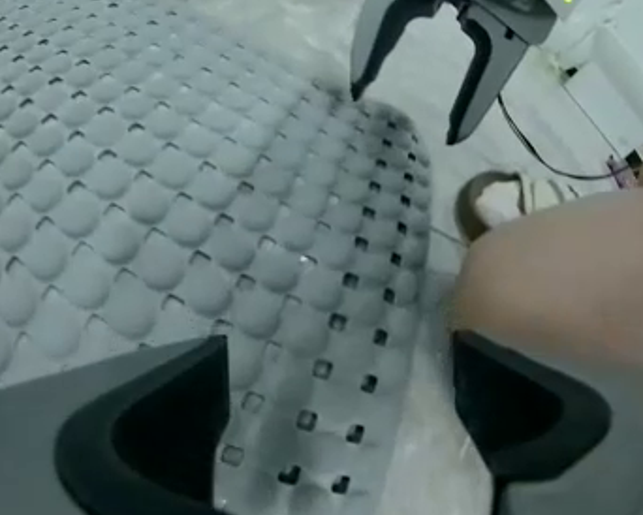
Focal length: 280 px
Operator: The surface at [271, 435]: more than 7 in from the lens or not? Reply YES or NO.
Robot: NO
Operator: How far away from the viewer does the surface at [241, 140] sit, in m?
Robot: 0.180 m
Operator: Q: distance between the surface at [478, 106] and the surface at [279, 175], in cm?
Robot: 16.1 cm
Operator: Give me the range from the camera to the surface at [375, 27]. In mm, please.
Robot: 161 mm
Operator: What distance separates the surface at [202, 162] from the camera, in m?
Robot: 0.166 m
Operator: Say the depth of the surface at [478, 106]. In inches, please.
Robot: 7.0 in
